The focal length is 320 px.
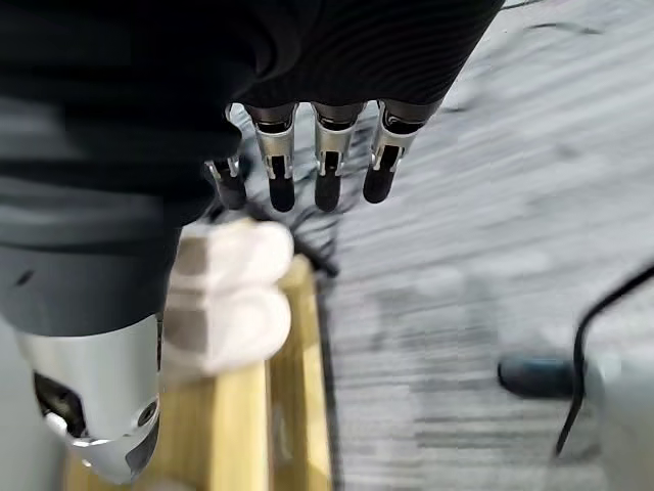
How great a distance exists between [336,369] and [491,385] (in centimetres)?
29.6

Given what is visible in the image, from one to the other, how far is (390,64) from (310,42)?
0.02 metres

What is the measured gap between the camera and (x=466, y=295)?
640 mm

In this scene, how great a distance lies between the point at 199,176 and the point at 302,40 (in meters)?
0.03

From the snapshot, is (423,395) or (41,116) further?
(423,395)

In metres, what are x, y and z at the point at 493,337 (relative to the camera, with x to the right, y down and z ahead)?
(0.329, 0.138, 0.587)

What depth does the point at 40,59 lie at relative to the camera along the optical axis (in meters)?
0.04

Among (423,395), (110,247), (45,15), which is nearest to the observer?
(45,15)

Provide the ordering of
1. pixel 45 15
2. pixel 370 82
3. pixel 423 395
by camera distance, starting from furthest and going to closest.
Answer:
pixel 423 395
pixel 370 82
pixel 45 15

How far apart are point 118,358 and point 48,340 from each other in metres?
0.01

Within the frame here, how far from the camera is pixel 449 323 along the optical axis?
0.64m

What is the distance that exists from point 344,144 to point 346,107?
0.139 ft

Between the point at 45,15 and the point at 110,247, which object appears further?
the point at 110,247

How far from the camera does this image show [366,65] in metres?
0.07

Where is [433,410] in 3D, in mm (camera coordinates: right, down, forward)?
(225, 275, 596)

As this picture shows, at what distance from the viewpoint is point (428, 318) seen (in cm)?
65.8

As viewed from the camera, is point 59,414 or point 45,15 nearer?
point 45,15

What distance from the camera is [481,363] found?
58.1 cm

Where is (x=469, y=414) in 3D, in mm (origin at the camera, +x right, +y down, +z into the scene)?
(275, 267, 564)

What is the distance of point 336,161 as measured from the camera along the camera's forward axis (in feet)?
0.50

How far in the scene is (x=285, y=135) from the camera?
0.14 m

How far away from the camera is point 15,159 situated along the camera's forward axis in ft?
0.15
